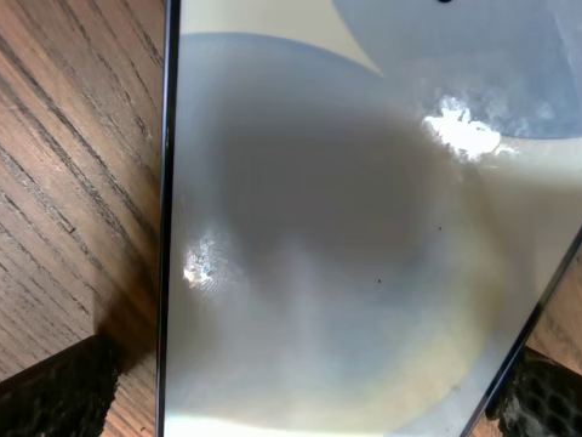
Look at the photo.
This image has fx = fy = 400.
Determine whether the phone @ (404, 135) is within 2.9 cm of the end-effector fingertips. no
